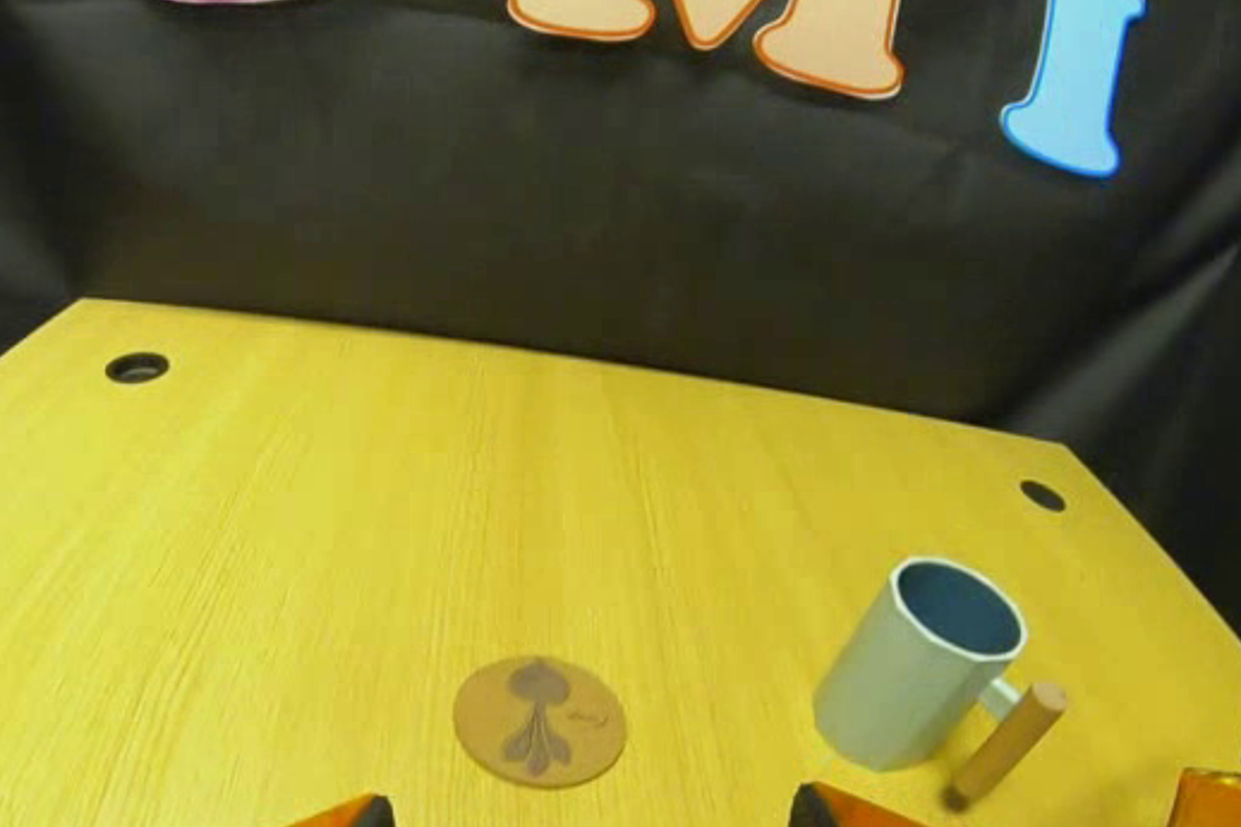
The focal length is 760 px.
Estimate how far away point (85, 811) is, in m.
0.235
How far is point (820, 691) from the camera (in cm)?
38.6
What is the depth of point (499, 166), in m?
0.582
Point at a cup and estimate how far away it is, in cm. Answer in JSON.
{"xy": [937, 600], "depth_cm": 35.9}
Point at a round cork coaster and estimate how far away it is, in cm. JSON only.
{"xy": [533, 708], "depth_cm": 34.9}
